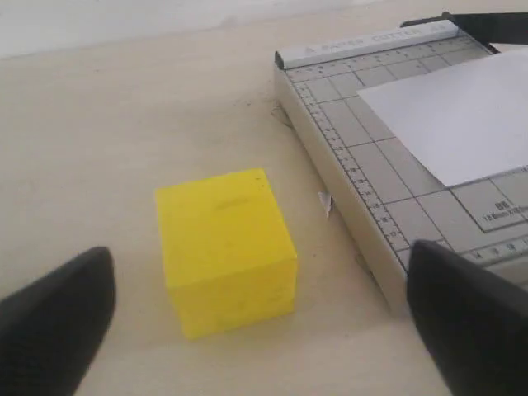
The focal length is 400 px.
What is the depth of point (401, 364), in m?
0.207
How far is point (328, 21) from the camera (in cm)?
46.8
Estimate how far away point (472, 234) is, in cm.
21.9
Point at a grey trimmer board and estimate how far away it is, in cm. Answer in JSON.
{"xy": [346, 156], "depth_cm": 26.1}
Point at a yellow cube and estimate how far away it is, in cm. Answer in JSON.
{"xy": [223, 247], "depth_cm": 18.7}
